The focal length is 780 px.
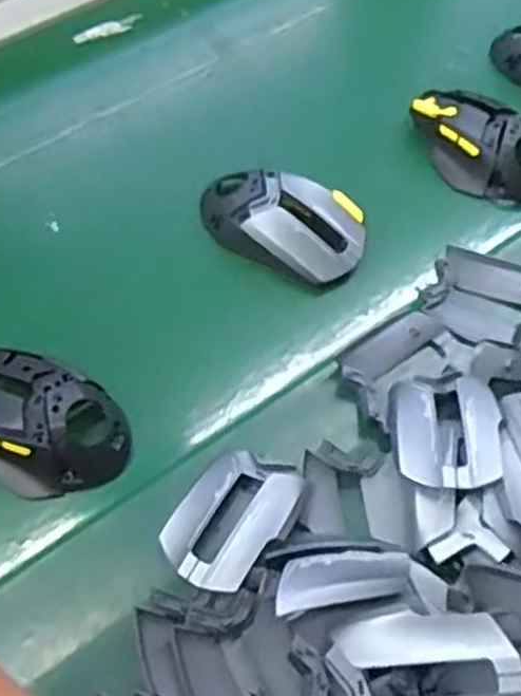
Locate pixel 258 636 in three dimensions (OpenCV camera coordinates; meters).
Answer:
(-0.002, 0.142, 0.412)

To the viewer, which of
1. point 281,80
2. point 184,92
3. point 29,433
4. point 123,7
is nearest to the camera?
point 29,433

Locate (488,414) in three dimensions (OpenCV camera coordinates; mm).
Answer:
(126, 35, 457)

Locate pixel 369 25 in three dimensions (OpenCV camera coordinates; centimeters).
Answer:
(13.2, -39.0, 92.6)

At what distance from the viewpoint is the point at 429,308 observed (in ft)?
1.677

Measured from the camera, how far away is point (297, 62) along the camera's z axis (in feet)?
2.835

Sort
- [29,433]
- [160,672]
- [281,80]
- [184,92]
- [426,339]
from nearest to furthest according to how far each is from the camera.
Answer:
1. [160,672]
2. [29,433]
3. [426,339]
4. [184,92]
5. [281,80]

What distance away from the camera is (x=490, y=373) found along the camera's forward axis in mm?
492

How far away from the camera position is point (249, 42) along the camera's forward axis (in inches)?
30.62

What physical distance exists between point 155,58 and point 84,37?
7.7 centimetres

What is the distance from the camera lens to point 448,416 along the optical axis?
1.550ft

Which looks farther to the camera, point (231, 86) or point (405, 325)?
point (231, 86)

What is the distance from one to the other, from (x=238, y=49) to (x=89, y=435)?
47.8cm

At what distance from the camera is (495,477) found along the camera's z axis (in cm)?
43.2

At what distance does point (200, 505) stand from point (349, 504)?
8.6 cm

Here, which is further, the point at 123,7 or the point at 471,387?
the point at 123,7

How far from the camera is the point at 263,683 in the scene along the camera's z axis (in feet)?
1.325

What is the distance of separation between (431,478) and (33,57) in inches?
18.74

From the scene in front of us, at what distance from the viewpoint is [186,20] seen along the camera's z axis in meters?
0.691

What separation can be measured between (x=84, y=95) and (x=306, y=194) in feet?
0.929

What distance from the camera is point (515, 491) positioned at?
43.0cm

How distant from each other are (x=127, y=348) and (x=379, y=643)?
0.675 metres

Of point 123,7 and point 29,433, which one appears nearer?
point 29,433
